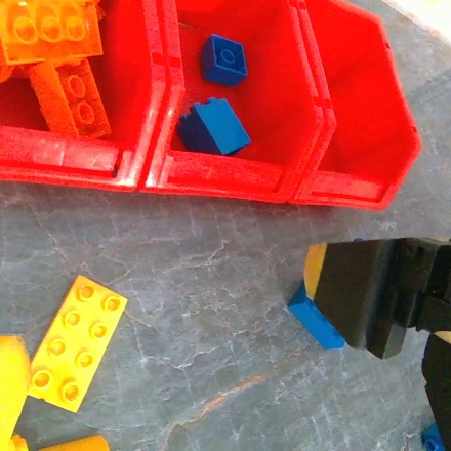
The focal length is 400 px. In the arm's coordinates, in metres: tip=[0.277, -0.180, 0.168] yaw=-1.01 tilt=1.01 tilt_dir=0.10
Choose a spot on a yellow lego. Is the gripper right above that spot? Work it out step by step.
Yellow lego: at (70, 354)
Going straight down, the gripper lands at: (62, 369)
Error right in the image ≈ 0.003 m
Error up in the image ≈ 0.007 m
Image right, in the arm's axes = (cos(yaw), sin(yaw)) = (cos(-1.01), sin(-1.01)) = (0.532, -0.847)
Image up, in the arm's axes = (-sin(yaw), cos(yaw)) = (0.847, 0.532)
Move = error right * image right + error up * image up = 0.003 * (0.532, -0.847) + 0.007 * (0.847, 0.532) = (0.008, 0.001) m
New position = tip + move = (0.277, -0.180) + (0.008, 0.001) = (0.285, -0.179) m
Length of the move = sqrt(0.008^2 + 0.001^2) = 0.008 m
Lined up (within 0.02 m)? 0.008 < 0.02, so yes
